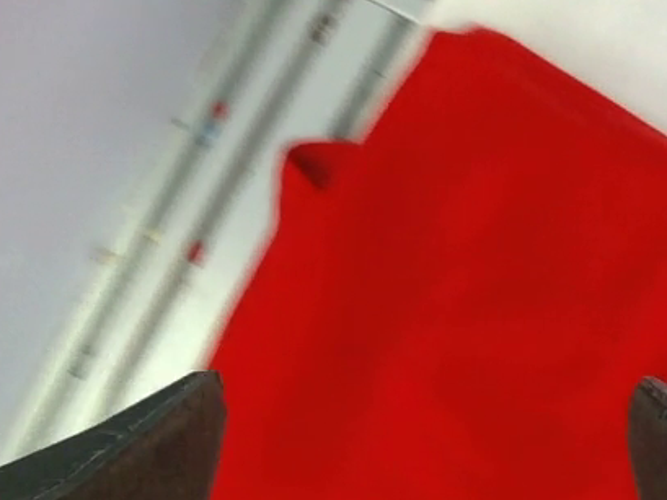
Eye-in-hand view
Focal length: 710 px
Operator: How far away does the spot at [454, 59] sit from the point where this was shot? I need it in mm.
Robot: Approx. 248 millimetres
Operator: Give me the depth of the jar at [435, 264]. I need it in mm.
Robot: Jar not visible
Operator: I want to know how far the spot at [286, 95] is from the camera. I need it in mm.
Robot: Approx. 289 millimetres
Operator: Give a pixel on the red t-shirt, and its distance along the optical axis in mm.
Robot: [563, 321], 227 millimetres
